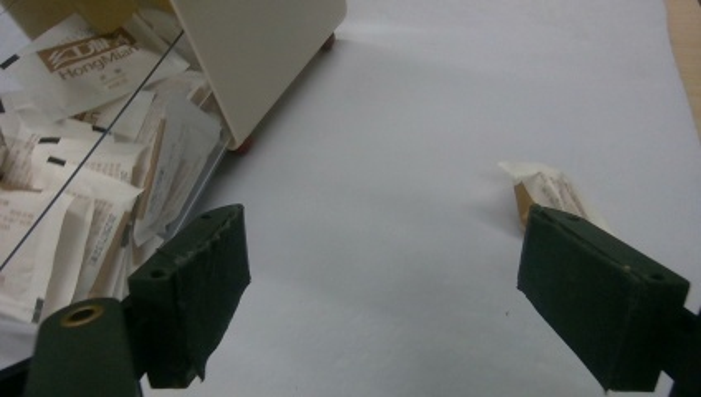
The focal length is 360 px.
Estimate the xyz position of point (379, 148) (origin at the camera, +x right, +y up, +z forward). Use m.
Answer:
(0.017, 0.029, 0.209)

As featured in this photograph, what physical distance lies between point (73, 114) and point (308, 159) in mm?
114

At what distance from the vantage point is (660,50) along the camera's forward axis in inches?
9.59

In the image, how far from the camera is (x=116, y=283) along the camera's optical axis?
148 millimetres

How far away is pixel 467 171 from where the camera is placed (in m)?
0.192

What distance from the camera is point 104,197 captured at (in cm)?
14.3

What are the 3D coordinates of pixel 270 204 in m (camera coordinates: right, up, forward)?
(-0.042, -0.003, 0.191)

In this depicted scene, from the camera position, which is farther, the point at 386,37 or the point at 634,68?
the point at 386,37

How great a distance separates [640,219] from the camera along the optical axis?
0.539 ft

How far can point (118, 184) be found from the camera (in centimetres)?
14.7

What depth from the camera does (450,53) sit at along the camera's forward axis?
264 mm

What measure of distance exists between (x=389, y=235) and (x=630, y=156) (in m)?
0.136

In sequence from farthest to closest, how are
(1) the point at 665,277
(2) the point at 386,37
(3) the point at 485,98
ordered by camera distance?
1. (2) the point at 386,37
2. (3) the point at 485,98
3. (1) the point at 665,277

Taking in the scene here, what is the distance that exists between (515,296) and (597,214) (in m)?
0.061

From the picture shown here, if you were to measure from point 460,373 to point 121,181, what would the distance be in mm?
154

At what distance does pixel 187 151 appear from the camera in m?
0.164

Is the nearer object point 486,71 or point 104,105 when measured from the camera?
point 104,105

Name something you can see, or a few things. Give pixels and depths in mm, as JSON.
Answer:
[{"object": "box", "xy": [255, 57], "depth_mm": 189}, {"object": "loose sachet", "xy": [546, 191], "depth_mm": 151}]
